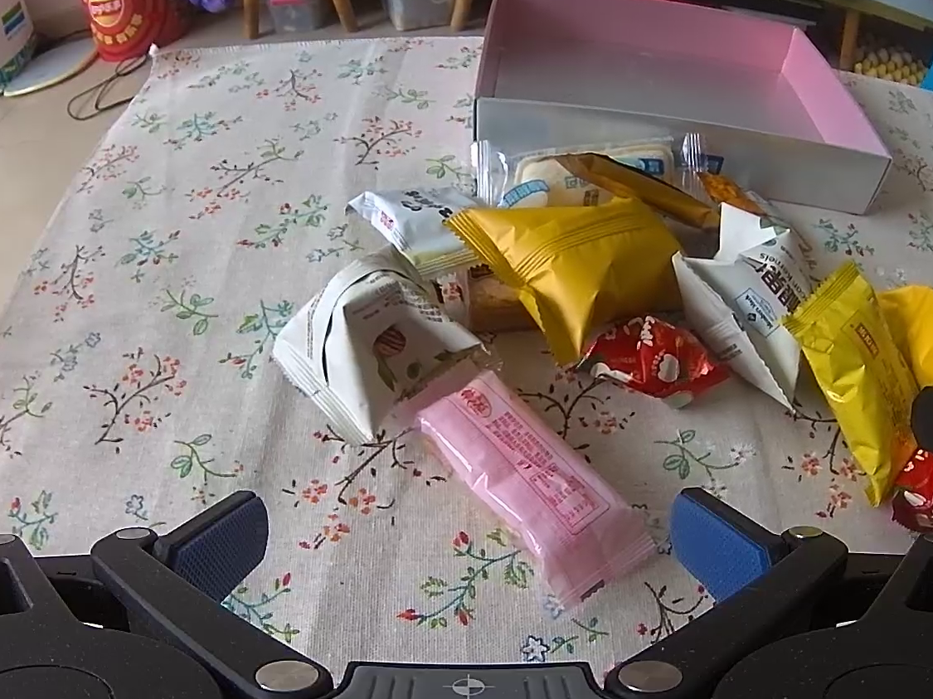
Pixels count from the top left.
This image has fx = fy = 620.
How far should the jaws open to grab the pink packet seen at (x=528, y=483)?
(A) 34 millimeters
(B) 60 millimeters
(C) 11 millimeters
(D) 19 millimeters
(A) 34 millimeters
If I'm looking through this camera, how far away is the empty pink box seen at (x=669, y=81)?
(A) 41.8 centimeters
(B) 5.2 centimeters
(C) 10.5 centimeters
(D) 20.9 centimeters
(A) 41.8 centimeters
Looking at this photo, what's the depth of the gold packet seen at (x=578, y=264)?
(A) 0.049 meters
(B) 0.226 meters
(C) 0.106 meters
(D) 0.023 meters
(B) 0.226 meters
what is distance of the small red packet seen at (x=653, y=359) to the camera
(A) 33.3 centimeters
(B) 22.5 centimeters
(B) 22.5 centimeters
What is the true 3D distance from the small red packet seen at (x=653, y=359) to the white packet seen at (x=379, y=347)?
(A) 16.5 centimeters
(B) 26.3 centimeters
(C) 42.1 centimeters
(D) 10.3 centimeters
(D) 10.3 centimeters
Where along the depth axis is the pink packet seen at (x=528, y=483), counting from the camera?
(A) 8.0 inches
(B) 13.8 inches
(A) 8.0 inches
